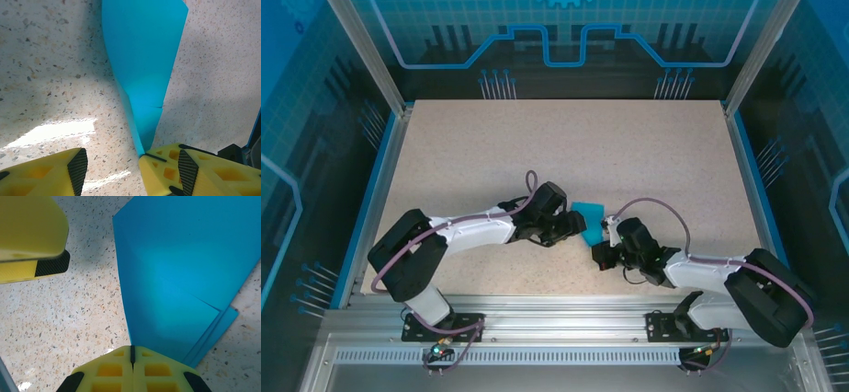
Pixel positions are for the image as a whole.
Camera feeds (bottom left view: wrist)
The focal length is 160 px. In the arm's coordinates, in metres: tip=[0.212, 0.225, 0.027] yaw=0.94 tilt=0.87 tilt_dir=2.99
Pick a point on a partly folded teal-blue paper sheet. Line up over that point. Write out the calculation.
Partly folded teal-blue paper sheet: at (175, 278)
Going straight down, the gripper lands at: (145, 353)
Gap right in the picture ≈ 0.025 m
Gap up in the picture ≈ 0.048 m
Picture right, in the arm's axes = (cos(yaw), sin(yaw)) = (cos(0.94), sin(0.94)) = (0.590, 0.808)
Picture up, in the arm's axes = (-sin(yaw), cos(yaw)) = (-0.808, 0.590)
Move = gap right × picture right + gap up × picture up = 0.025 × (0.590, 0.808) + 0.048 × (-0.808, 0.590) = (-0.024, 0.049) m
Goal = tip + move = (0.212, 0.225) + (-0.024, 0.049) = (0.188, 0.274) m
Distance to move = √((-0.024)² + 0.049²) = 0.055 m
Lined up to begin with (within 0.02 m)? 0.055 ≥ 0.02, so no
